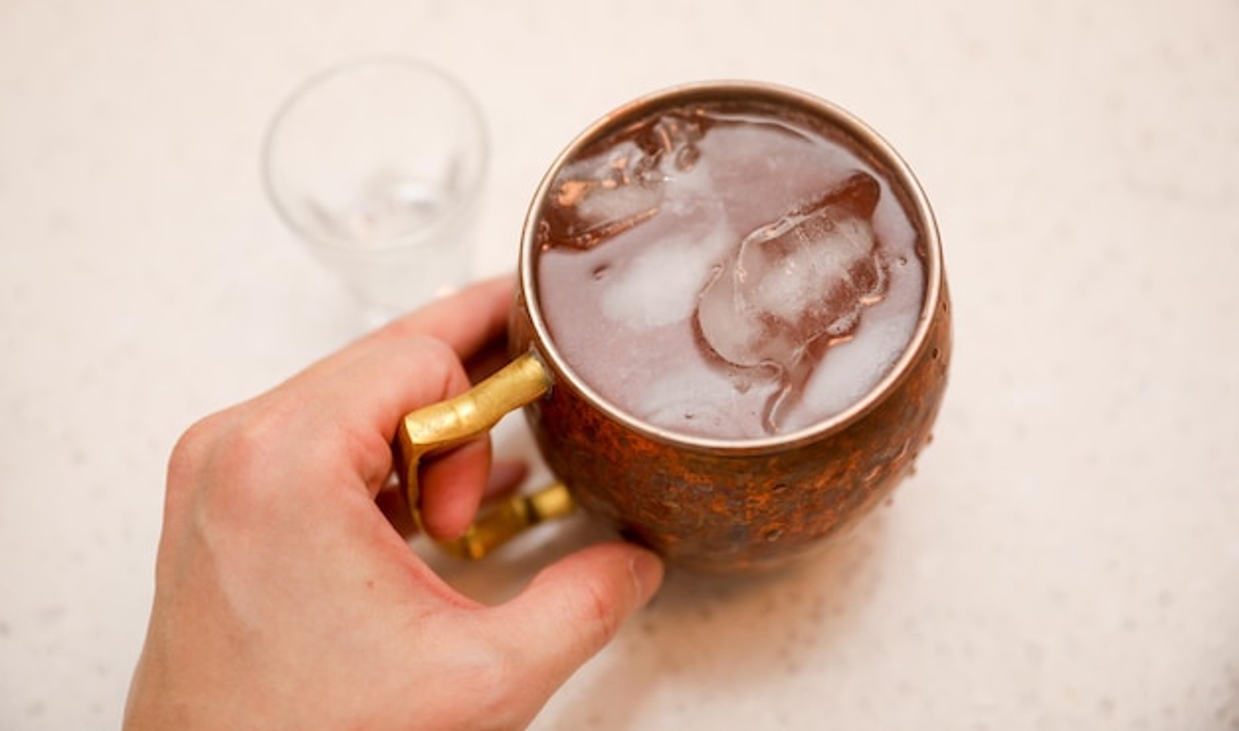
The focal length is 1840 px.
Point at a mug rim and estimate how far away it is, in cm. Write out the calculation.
Pixel: (856, 143)
Edges: (519, 282), (935, 230)
Size in the image = sqrt((935 - 519)^2 + (282 - 230)^2) = 419 px
Actual size ≈ 8.0 cm
Depth = focal length * actual size / size in the image = 1840 * 8.0 / 419 = 35.1 cm
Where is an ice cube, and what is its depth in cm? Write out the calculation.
Pixel: (796, 290)
Edges: (735, 365), (877, 183)
Size in the image = sqrt((877 - 735)^2 + (365 - 183)^2) = 231 px
Actual size ≈ 4.3 cm
Depth = focal length * actual size / size in the image = 1840 * 4.3 / 231 = 34.3 cm
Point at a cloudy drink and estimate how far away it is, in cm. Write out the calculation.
Pixel: (729, 274)
Edges: (539, 246), (919, 302)
Size in the image = sqrt((919 - 539)^2 + (302 - 246)^2) = 384 px
Actual size ≈ 7.3 cm
Depth = focal length * actual size / size in the image = 1840 * 7.3 / 384 = 35.0 cm
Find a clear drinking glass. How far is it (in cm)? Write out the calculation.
Pixel: (381, 177)
Edges: (351, 62), (412, 308)
Size in the image = sqrt((412 - 351)^2 + (308 - 62)^2) = 253 px
Actual size ≈ 6.4 cm
Depth = focal length * actual size / size in the image = 1840 * 6.4 / 253 = 46.5 cm
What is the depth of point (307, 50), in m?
0.49
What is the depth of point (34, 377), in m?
0.45
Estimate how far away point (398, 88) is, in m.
0.47
